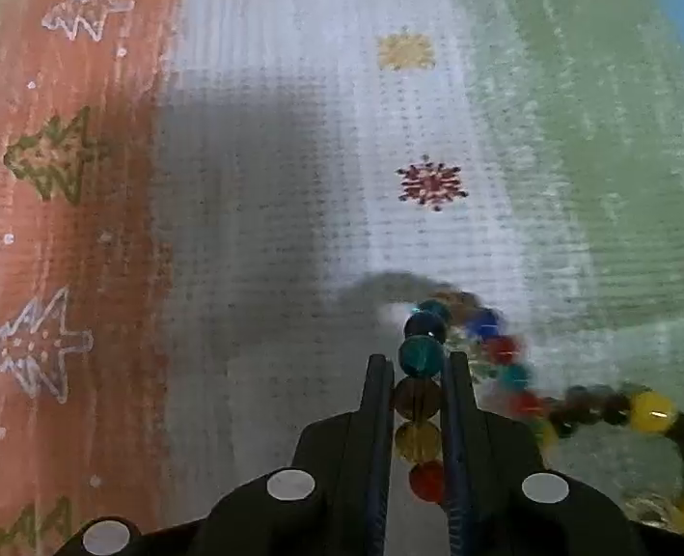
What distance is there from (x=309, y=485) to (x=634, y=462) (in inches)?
4.92

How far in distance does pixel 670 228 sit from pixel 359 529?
0.562 ft

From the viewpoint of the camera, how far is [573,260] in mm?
186

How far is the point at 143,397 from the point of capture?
0.168m

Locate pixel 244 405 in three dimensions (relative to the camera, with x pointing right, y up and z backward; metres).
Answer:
(-0.029, -0.037, -0.168)

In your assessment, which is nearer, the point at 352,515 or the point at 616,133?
the point at 352,515

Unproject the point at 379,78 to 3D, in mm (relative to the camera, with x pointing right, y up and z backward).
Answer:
(13, 74, -211)

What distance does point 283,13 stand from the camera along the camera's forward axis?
22.2 centimetres

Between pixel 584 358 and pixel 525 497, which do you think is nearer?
pixel 525 497

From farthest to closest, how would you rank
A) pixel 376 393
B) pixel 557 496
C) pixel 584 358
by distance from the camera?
pixel 584 358
pixel 376 393
pixel 557 496

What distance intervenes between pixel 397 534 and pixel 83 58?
0.678 feet

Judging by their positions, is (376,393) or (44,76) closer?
(376,393)

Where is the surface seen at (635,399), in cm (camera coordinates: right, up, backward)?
(8.9, -3.9, -16.5)

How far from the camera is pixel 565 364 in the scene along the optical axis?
0.568 feet

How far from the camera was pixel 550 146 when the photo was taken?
0.203 metres

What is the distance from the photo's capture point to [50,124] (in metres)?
0.202

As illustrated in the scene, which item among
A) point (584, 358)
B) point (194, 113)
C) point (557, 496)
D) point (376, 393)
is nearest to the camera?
point (557, 496)

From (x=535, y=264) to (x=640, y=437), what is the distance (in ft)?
0.217

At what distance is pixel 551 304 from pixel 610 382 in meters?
0.032

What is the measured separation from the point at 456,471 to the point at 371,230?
112 millimetres

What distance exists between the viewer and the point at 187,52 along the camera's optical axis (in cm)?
21.3

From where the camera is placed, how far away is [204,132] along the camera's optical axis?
201 mm

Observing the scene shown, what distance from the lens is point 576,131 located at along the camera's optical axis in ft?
0.673
